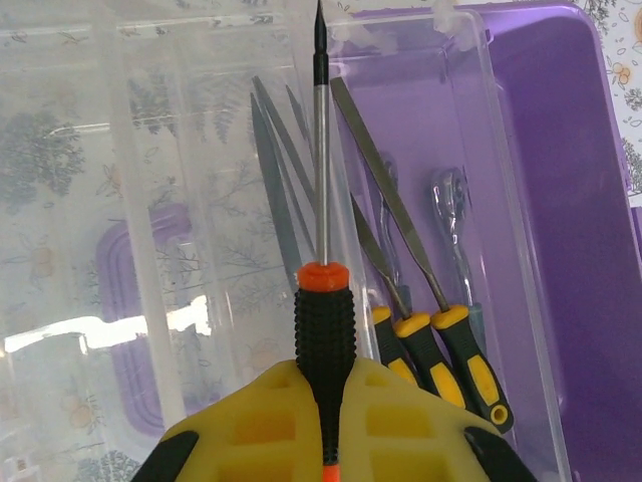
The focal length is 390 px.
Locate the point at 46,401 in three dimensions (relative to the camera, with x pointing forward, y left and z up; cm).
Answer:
(21.2, 15.2, -8.7)

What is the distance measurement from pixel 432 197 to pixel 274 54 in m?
0.136

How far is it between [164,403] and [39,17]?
231mm

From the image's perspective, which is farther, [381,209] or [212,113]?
[212,113]

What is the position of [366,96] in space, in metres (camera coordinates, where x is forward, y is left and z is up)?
(0.256, -0.028, 0.095)

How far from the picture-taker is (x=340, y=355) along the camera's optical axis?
0.084m

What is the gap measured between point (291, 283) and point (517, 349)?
0.167 m

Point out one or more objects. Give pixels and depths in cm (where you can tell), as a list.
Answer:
- clear tray (201, 201)
- orange-and-black screwdriver (323, 321): 8.4 cm

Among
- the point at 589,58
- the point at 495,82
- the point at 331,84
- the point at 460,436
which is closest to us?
the point at 460,436

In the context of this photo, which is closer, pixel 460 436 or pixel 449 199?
pixel 460 436

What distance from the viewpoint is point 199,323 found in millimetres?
230

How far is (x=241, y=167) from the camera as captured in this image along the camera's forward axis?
23.9 centimetres

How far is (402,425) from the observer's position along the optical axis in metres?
0.071

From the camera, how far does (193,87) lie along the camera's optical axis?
0.774 feet

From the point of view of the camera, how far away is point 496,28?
0.218m

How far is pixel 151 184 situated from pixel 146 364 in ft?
0.341

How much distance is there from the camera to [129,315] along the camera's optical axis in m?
0.223

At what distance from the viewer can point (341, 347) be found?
0.084 metres
